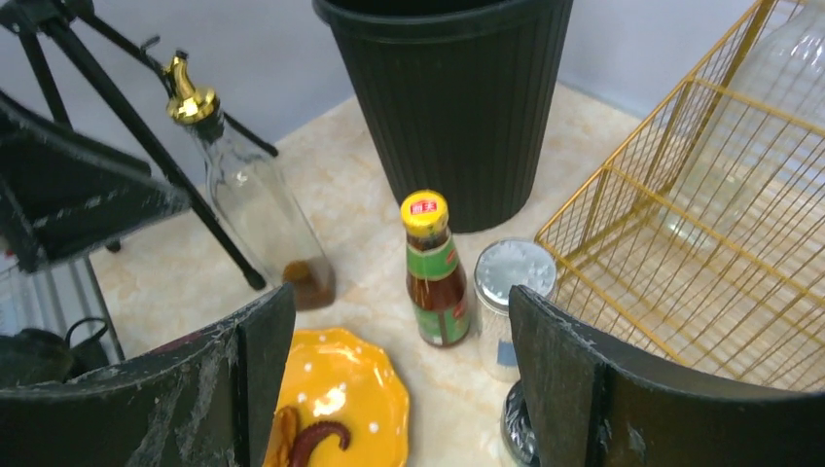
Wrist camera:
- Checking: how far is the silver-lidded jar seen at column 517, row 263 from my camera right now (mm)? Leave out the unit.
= 301
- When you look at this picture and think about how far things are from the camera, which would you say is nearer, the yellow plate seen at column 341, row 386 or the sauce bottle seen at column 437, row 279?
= sauce bottle
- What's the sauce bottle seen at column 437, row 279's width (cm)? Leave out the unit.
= 4.2
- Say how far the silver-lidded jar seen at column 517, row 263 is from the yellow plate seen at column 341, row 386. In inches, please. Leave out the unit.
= 8.7
